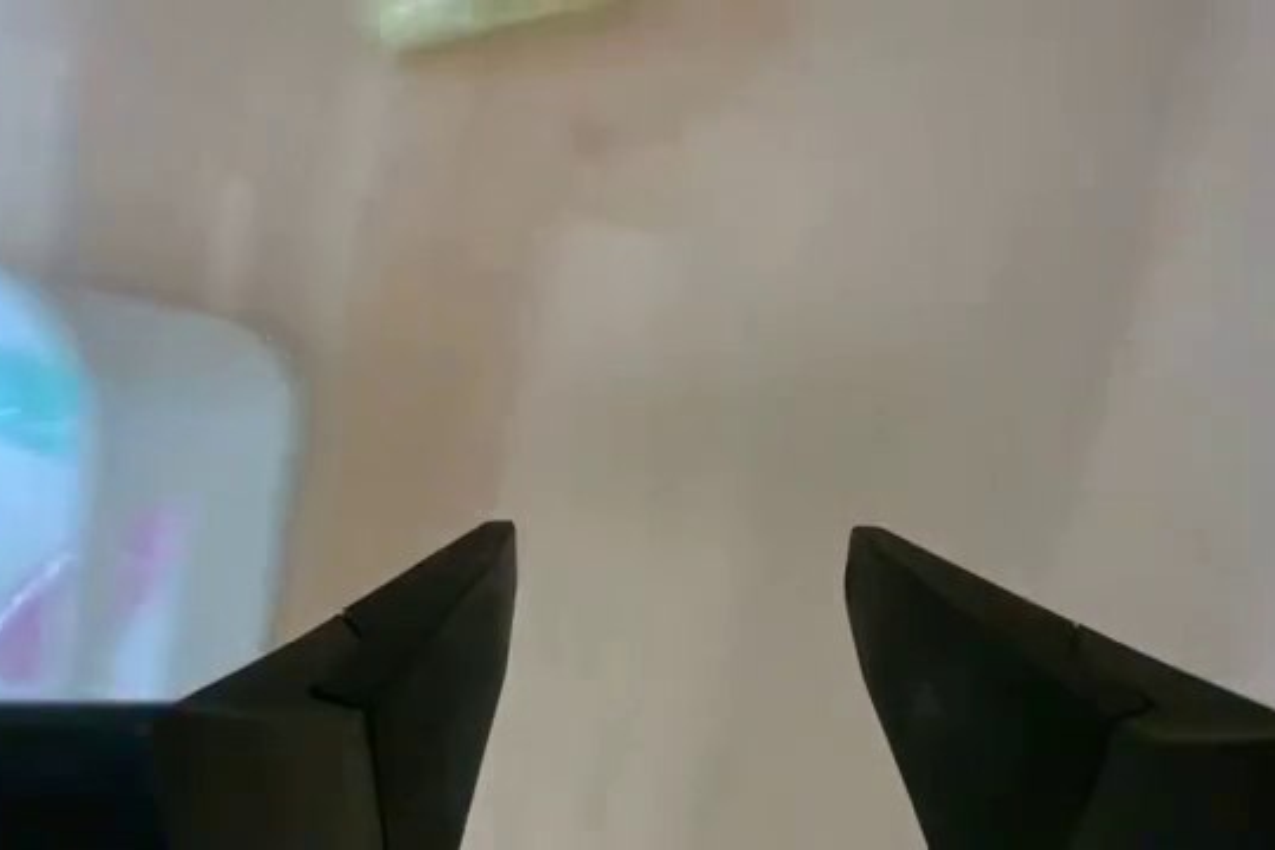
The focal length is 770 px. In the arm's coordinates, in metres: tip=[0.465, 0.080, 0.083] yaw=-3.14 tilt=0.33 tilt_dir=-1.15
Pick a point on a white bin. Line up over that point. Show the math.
White bin: pixel (64, 473)
Where the gripper would land: (701, 490)
Gap right in the picture: about -0.178 m
Gap up in the picture: about 0.002 m
Picture right, in the arm's axes = (cos(yaw), sin(yaw)) = (cos(-3.14), sin(-3.14)) = (-1.000, -0.002)
Picture up, in the arm's axes = (-sin(yaw), cos(yaw)) = (0.002, -1.000)
Move = gap right * picture right + gap up * picture up = -0.178 * (-1.000, -0.002) + 0.002 * (0.002, -1.000) = (0.178, -0.002) m
Target = tip + move = (0.465, 0.080) + (0.178, -0.002) = (0.643, 0.078) m
Length of the move = sqrt(0.178^2 + (-0.002)^2) = 0.178 m
Lined up before moving (within 0.02 m)? 0.178 >= 0.02, so no
